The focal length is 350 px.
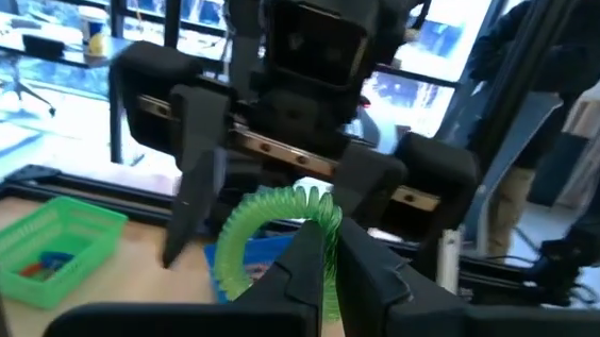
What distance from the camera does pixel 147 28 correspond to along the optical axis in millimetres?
2930

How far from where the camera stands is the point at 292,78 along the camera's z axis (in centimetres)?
17.8

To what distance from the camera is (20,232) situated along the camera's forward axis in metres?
0.45

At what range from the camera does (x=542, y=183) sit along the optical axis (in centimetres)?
308.0

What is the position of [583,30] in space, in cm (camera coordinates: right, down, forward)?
(97.4, -47.5, 119.7)

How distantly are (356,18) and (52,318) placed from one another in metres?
0.47

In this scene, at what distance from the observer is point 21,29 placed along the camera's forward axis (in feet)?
5.98

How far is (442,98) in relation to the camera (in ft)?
10.63

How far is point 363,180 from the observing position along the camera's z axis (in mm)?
157

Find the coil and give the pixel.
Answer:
(269, 231)

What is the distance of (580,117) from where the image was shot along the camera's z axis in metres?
2.97

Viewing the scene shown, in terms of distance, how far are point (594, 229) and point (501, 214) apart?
1033 millimetres

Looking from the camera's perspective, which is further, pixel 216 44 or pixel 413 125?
pixel 413 125

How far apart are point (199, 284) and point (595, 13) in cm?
149.6

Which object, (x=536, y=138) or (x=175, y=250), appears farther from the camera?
(x=536, y=138)

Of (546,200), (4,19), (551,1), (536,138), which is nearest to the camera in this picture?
(551,1)

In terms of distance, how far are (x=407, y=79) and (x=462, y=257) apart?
2.82m

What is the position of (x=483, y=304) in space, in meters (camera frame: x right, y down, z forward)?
(0.327, 0.243, 0.610)
